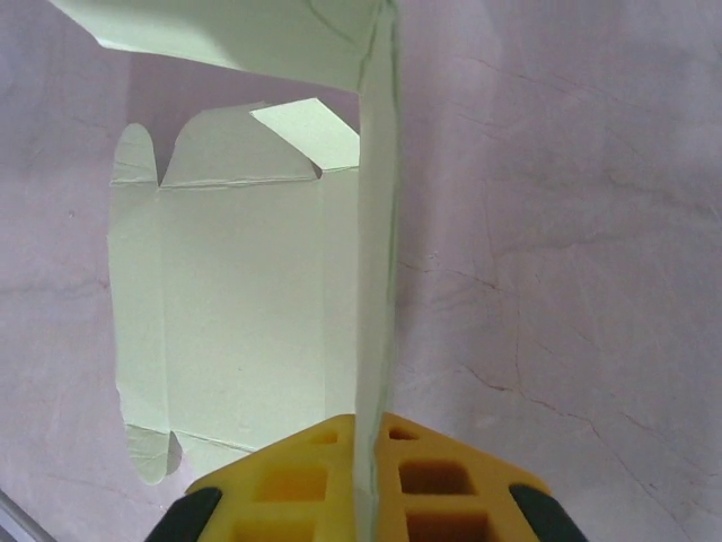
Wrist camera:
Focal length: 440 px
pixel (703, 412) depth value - 21.6 cm.
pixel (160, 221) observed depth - 23.6 cm.
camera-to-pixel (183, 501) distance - 6.1 cm.
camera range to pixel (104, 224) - 28.2 cm.
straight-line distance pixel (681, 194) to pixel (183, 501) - 26.0 cm.
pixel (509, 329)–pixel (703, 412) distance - 10.0 cm.
